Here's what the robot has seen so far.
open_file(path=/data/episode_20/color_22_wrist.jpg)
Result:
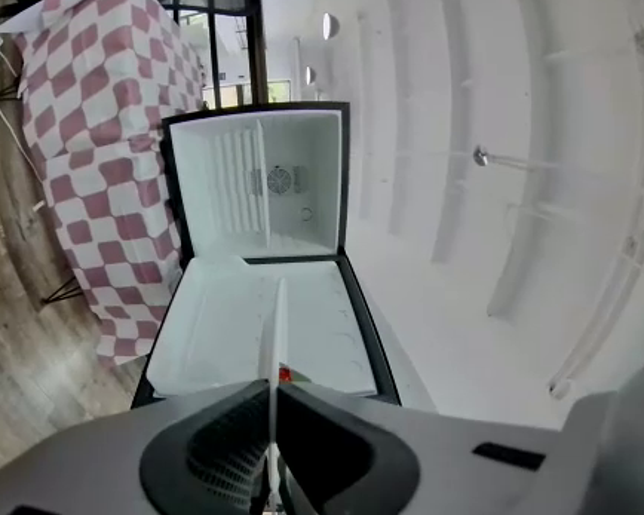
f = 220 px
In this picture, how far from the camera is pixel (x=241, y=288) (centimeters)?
about 49.3 cm
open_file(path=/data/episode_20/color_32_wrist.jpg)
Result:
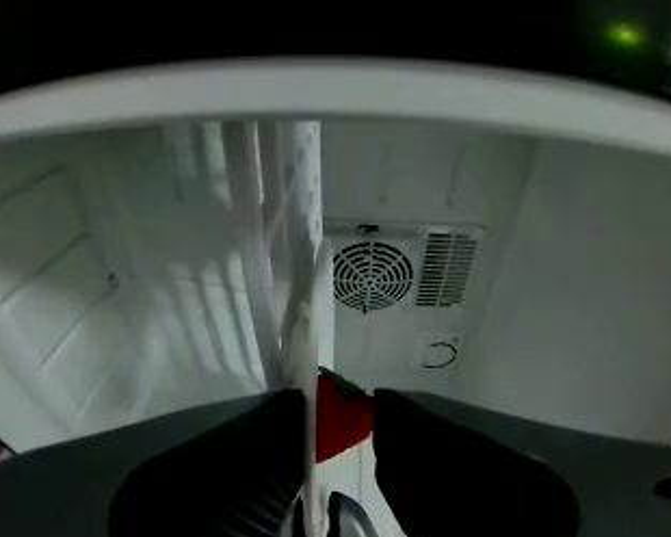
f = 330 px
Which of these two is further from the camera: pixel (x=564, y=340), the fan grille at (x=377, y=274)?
the fan grille at (x=377, y=274)
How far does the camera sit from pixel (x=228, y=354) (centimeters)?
about 38.7 cm
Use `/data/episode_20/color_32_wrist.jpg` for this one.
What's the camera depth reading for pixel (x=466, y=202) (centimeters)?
about 25.7 cm
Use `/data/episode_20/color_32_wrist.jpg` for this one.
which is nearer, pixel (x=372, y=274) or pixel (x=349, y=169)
pixel (x=349, y=169)
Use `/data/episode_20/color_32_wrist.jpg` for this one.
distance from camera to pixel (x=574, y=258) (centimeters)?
about 19.6 cm
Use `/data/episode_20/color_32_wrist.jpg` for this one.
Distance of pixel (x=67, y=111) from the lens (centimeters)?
about 3.6 cm
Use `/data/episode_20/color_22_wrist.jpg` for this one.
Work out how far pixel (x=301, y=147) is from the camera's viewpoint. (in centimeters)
about 70.4 cm
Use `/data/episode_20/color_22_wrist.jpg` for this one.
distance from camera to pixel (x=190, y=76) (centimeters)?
about 62.0 cm
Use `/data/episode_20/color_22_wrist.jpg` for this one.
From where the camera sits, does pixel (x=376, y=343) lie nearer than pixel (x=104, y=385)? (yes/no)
yes
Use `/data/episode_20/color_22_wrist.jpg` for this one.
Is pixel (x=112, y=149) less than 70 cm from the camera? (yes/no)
yes
